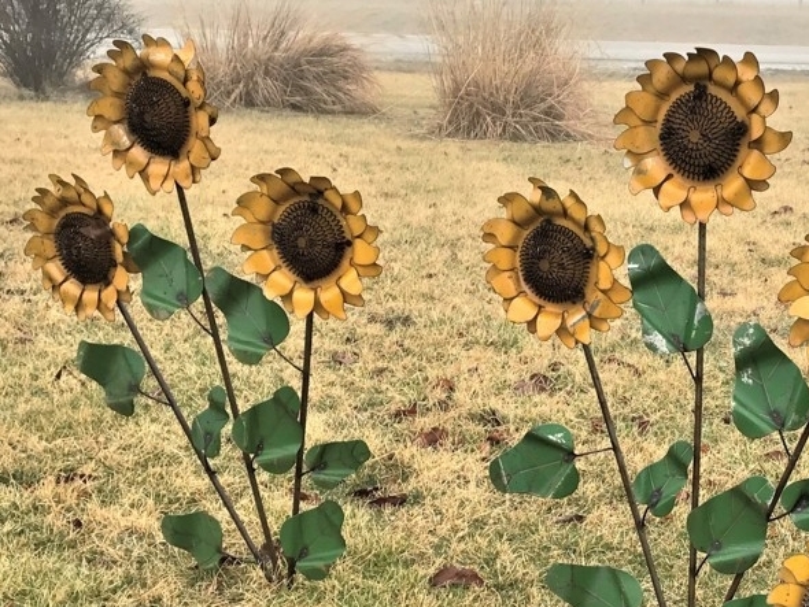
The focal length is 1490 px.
Question: Not the length, the width: how wide is the textured seed center at (701, 134)? (Unit: meters)
Answer: About 0.16 m

Question: What's the green metal leaf at (767, 385)'s width? (Unit: meters)
Answer: About 0.12 m

Question: what depth is the green metal leaf at (767, 385) at
(Unit: meters)
Answer: About 2.57 m

Question: The green metal leaf at (767, 385), length end to end? (Unit: meters)
Answer: About 0.19 m

Question: Between the textured seed center at (701, 134) and the green metal leaf at (767, 385), what's the distance? (Unit: meters)
Answer: About 0.46 m

Question: Guess how far the textured seed center at (701, 134) is from the lens. (Unit: meters)
Answer: About 2.41 m

